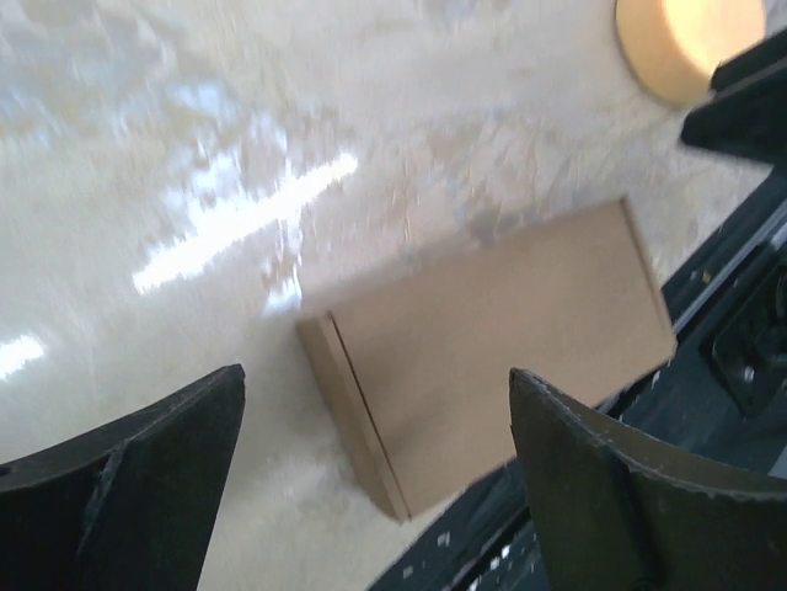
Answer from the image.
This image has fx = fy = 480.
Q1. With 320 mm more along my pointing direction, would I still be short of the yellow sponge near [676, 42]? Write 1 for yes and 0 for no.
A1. 0

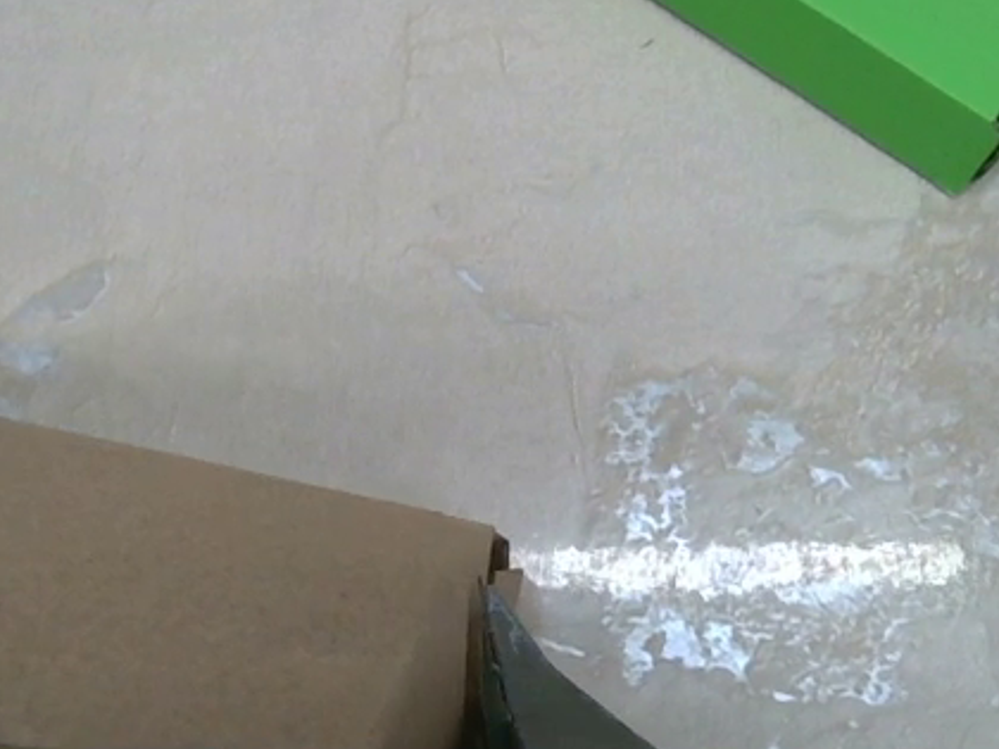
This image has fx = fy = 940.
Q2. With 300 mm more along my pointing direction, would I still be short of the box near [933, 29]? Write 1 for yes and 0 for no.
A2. 0

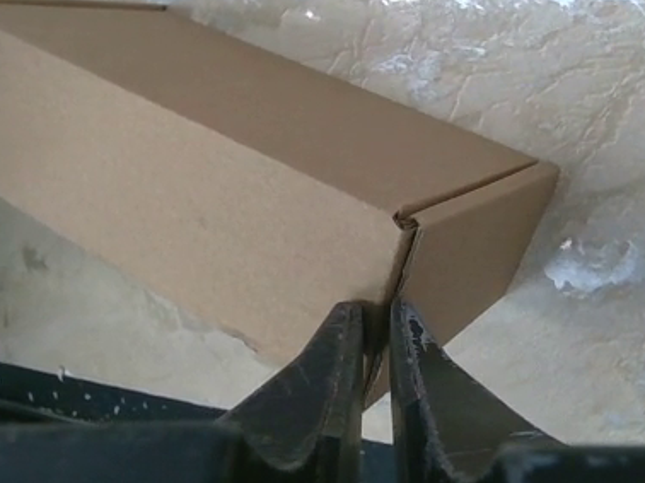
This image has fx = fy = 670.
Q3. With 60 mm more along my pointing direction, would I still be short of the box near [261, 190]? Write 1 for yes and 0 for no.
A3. 0

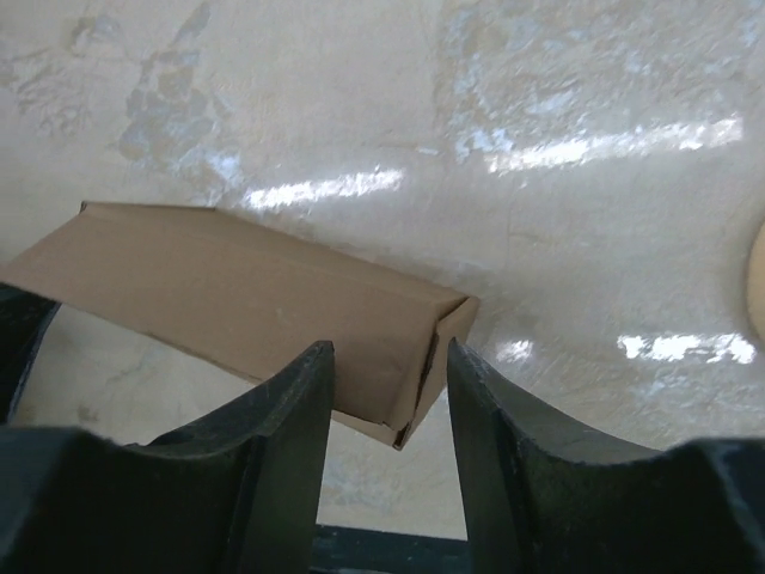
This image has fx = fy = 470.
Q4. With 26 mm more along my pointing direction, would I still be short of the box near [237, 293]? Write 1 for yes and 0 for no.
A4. 1

